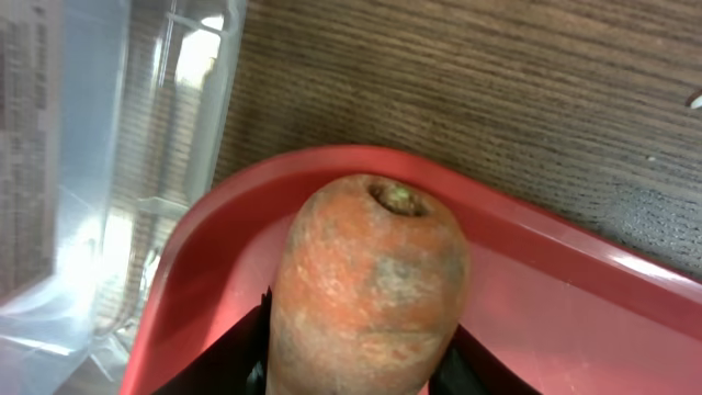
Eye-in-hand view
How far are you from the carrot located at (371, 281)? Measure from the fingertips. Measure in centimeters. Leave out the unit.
3.9
